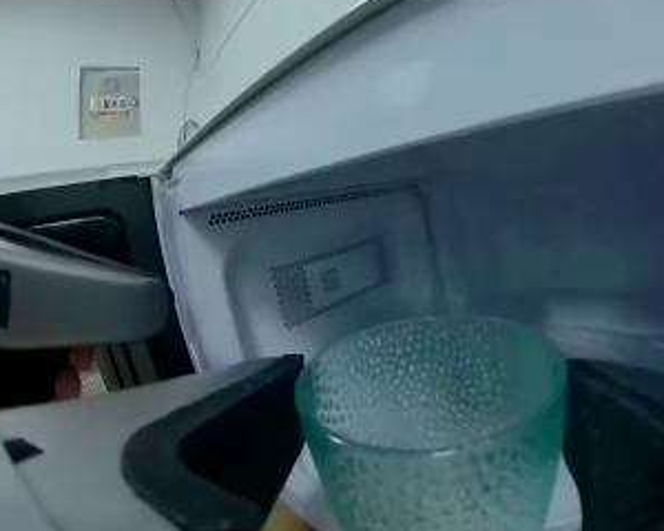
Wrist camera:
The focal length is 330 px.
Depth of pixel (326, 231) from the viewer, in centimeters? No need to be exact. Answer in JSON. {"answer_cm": 32}
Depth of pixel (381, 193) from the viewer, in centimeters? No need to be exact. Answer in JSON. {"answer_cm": 35}
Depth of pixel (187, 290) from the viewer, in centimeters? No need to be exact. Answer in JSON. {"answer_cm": 23}
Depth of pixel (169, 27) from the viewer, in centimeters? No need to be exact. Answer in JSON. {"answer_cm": 224}
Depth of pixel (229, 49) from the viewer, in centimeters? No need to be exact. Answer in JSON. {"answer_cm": 179}
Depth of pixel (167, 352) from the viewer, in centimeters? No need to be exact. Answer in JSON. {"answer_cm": 23}
